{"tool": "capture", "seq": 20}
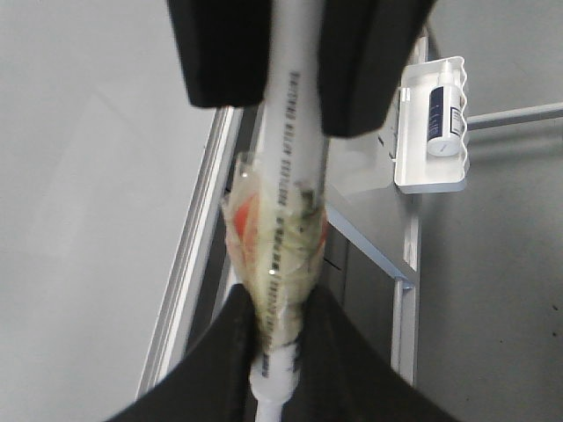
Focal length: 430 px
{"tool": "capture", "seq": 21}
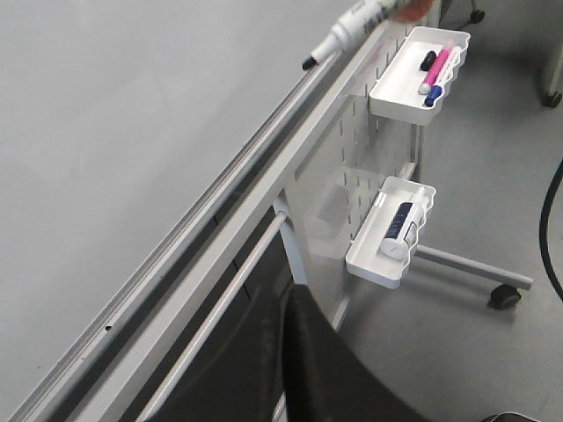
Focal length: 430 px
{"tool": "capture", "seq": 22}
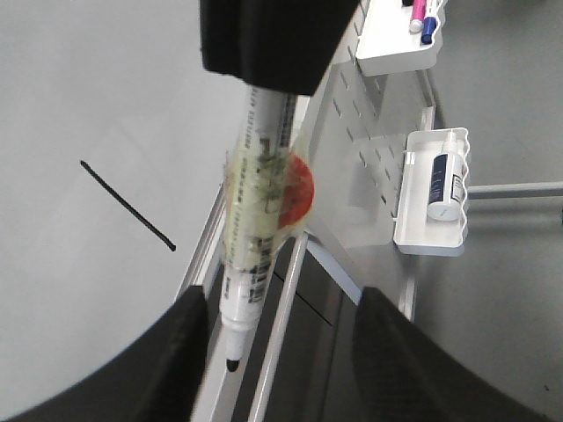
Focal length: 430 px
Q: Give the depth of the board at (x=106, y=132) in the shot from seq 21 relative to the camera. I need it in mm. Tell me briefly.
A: 211 mm or so.
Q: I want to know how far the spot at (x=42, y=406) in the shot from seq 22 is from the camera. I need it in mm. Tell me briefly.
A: Looks like 62 mm.
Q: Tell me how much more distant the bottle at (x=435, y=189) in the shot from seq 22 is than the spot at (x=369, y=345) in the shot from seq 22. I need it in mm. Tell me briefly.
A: Roughly 479 mm.
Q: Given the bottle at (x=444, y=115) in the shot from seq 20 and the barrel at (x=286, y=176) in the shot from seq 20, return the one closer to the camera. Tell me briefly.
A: The barrel, it seems.
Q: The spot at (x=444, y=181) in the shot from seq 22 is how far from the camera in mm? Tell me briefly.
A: The depth is 575 mm.
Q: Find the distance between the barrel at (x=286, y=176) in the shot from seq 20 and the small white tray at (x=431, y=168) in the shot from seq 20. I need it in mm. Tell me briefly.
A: Estimated: 503 mm.
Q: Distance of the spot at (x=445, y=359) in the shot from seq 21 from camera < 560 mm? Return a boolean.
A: False
